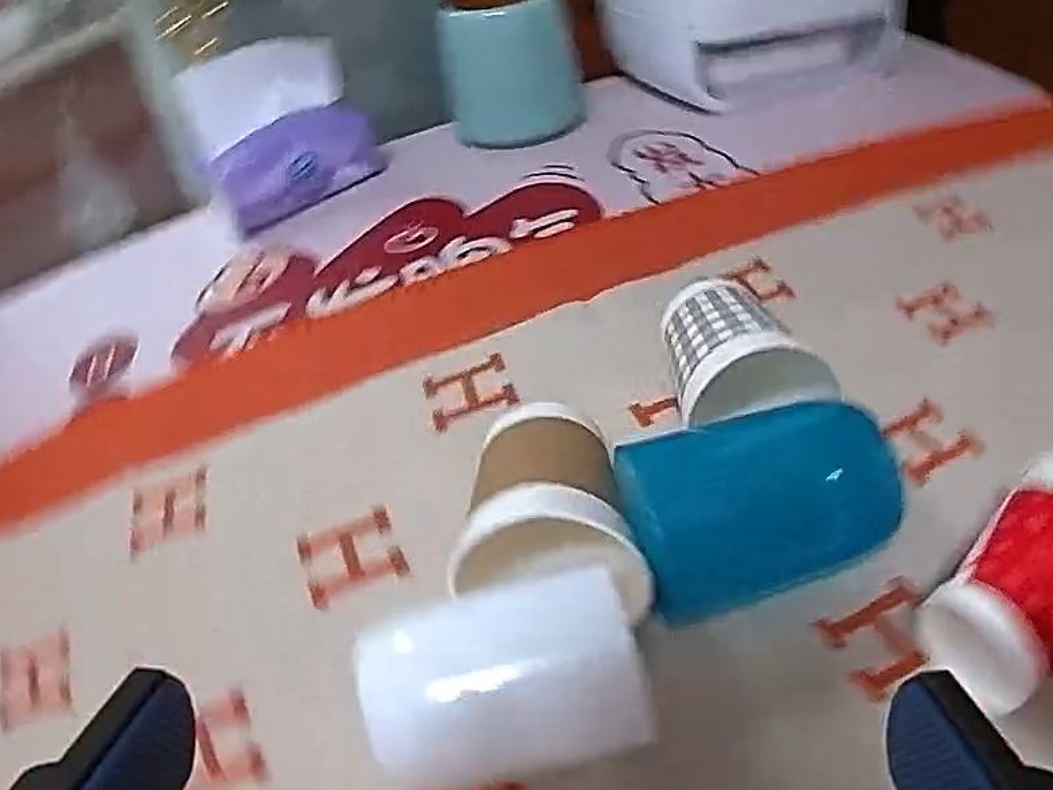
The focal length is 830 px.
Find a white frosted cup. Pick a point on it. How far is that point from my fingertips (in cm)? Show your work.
Where the fingertips would meet: pixel (529, 661), depth ≈ 13.1 cm
White frosted cup: pixel (517, 677), depth ≈ 24.9 cm
Forward = object depth - fingertip depth = 24.9 - 13.1 = 11.8 cm
Right of the fingertips ≈ -0.4 cm
Down from the fingertips ≈ 3.7 cm
Distance = √(forward² + right² + down²) = √(11.8² + (-0.4)² + 3.7²) = 12.4 cm
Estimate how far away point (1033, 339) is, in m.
0.394
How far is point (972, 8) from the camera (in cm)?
183.3
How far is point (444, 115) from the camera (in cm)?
75.6
